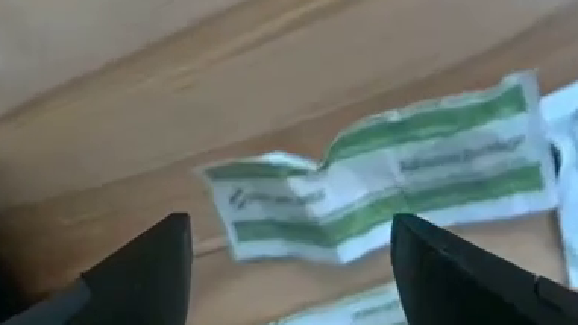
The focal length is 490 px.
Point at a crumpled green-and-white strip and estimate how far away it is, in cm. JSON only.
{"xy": [384, 183], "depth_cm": 12.3}
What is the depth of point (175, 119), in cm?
12.2
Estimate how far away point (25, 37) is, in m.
0.117
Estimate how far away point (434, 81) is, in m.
0.113
